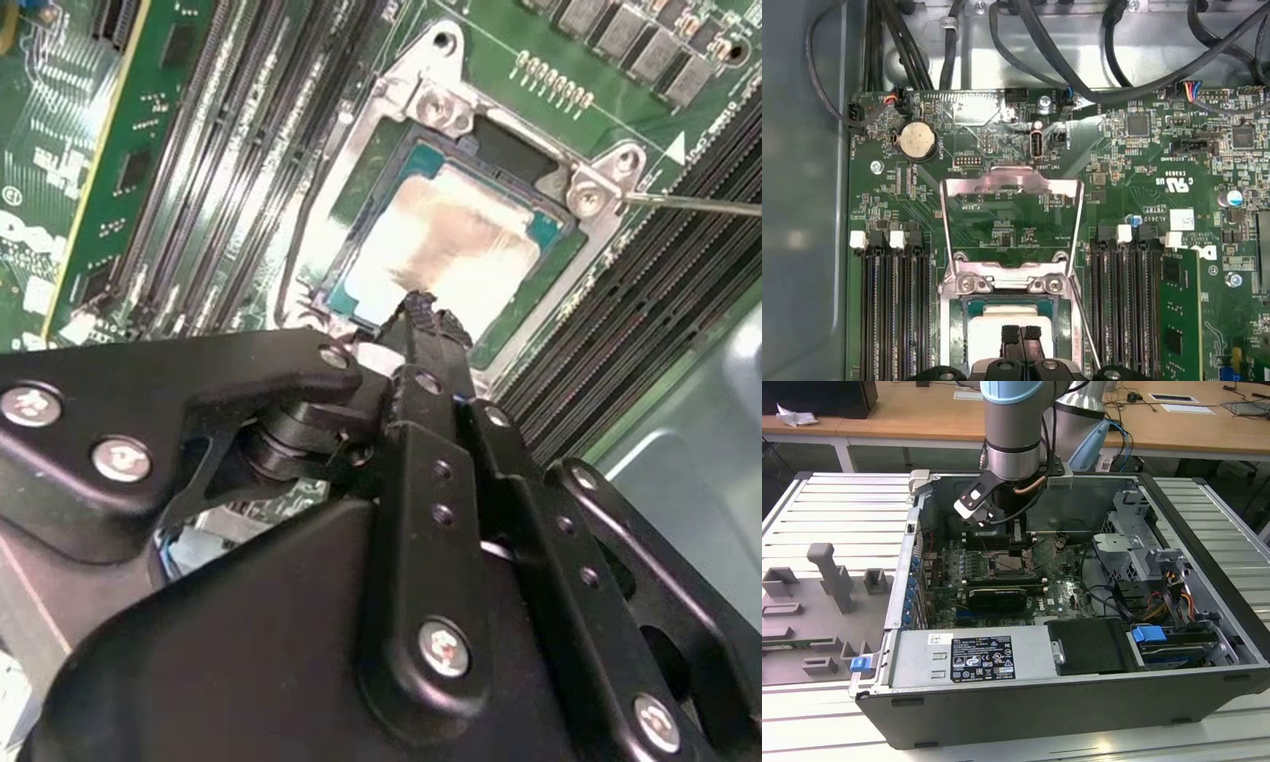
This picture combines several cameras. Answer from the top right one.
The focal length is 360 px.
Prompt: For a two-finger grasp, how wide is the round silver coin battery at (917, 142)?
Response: Maybe 0.9 inches.

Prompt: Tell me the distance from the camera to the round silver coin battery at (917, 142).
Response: About 7.6 inches from the camera.

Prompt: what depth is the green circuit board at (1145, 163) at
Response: It's about 7.7 inches away.

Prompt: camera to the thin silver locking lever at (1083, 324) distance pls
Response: The depth is 7.4 inches.

